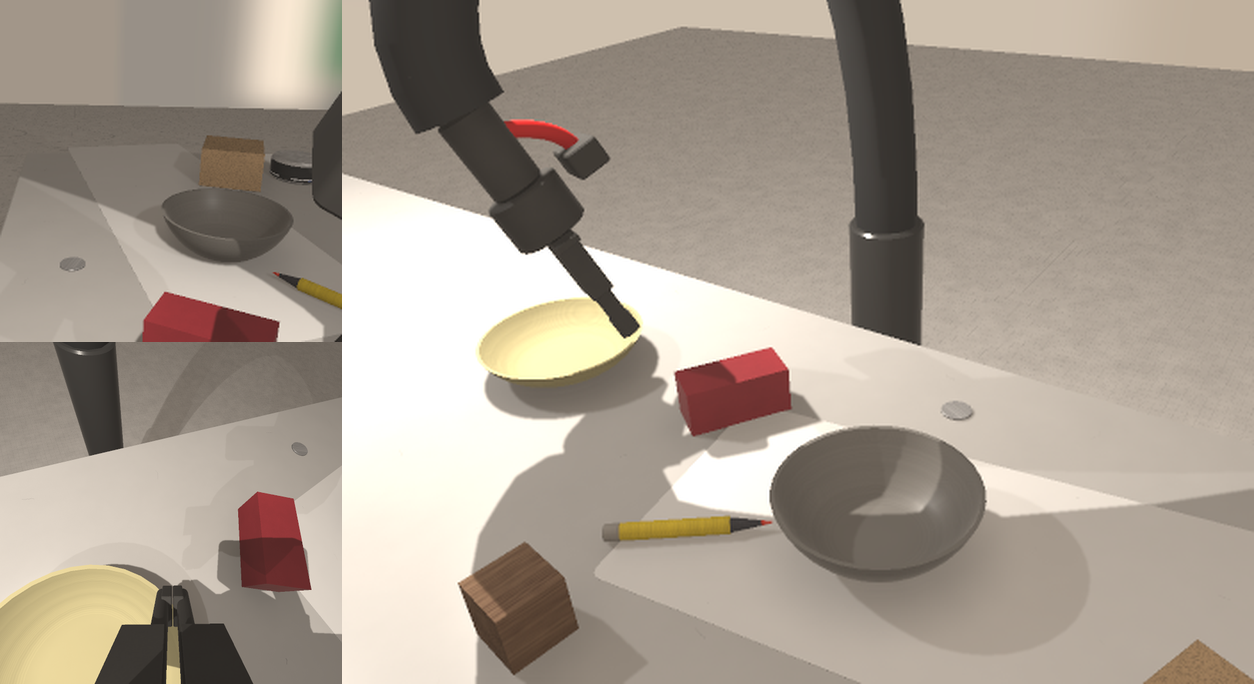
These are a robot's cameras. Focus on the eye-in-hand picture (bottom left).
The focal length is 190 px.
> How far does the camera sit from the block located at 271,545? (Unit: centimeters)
about 16.9 cm
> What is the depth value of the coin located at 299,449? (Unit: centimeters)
about 28.8 cm
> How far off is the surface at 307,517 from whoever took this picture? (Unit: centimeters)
about 23.8 cm
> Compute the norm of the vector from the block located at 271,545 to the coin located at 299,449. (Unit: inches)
about 7.9 in
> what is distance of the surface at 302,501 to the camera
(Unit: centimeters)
about 24.9 cm
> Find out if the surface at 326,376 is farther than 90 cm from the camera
yes
